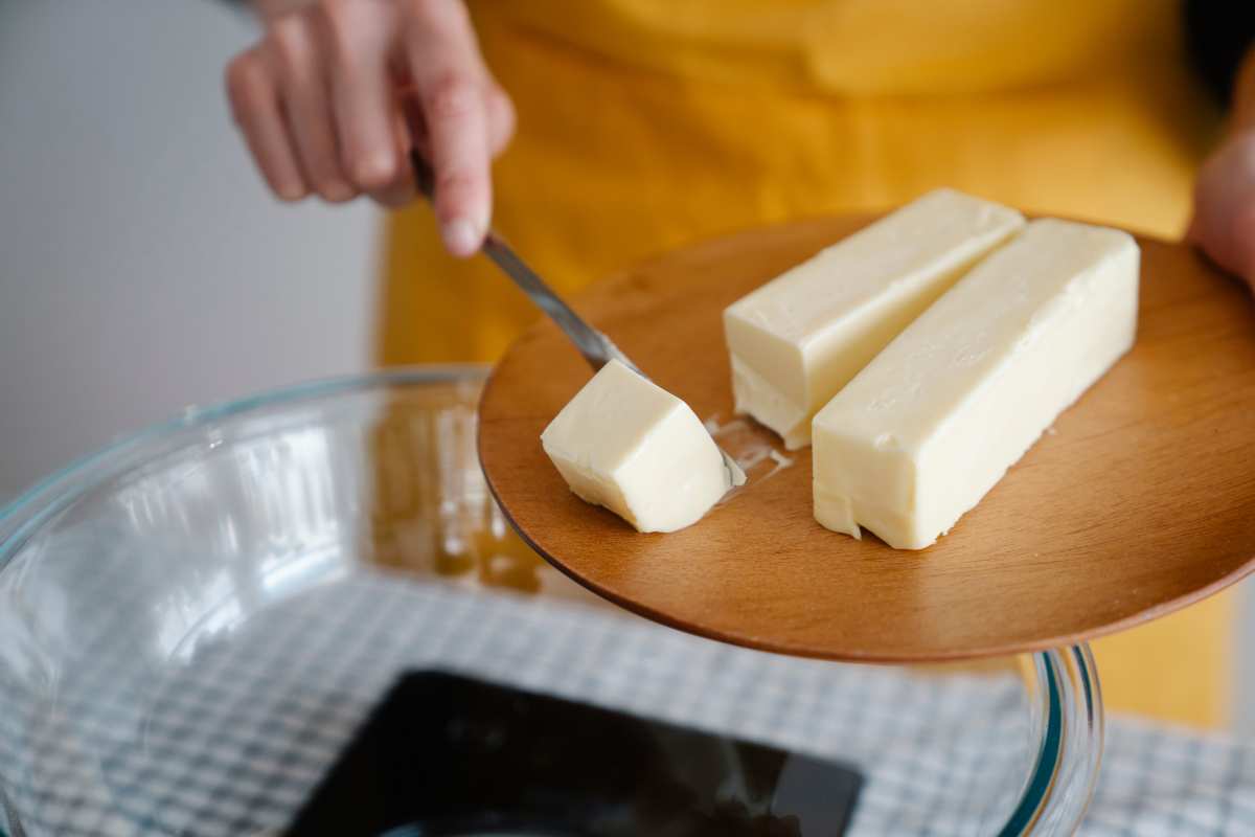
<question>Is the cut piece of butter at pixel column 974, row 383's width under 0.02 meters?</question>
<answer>Nope</answer>
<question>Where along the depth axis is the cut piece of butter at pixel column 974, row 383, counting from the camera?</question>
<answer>The depth is 0.393 meters.</answer>
